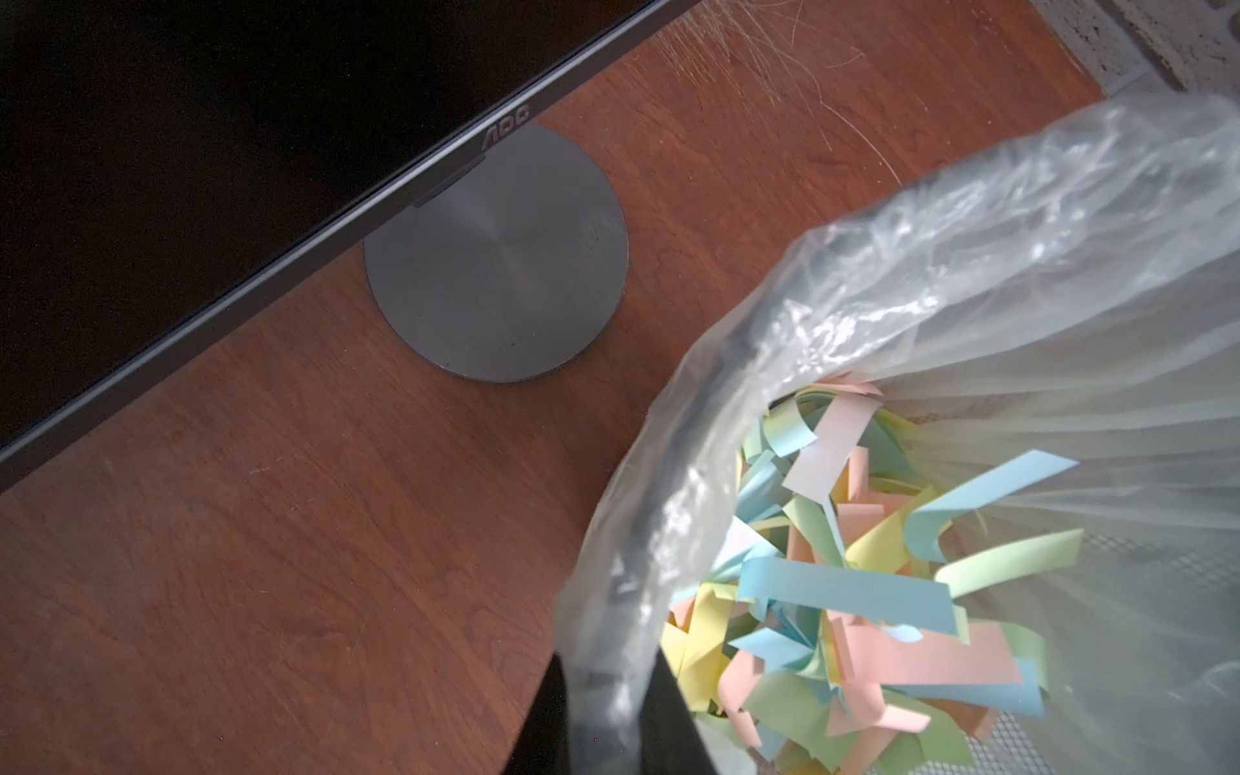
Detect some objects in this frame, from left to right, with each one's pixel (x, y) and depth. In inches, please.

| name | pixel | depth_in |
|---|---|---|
| black AOC monitor | [170, 170] | 4.6 |
| colored paper strip | [702, 664] | 7.7 |
| colored paper strip | [744, 672] | 7.6 |
| colored paper strip | [776, 649] | 7.4 |
| colored paper strip | [786, 702] | 7.9 |
| colored paper strip | [816, 522] | 7.5 |
| colored paper strip | [870, 655] | 6.4 |
| colored paper strip | [923, 604] | 6.1 |
| colored paper strip | [924, 526] | 7.3 |
| colored paper strip | [942, 741] | 7.7 |
| colored paper strip | [977, 722] | 7.3 |
| colored paper strip | [1012, 560] | 6.7 |
| colored paper strip | [1025, 698] | 6.1 |

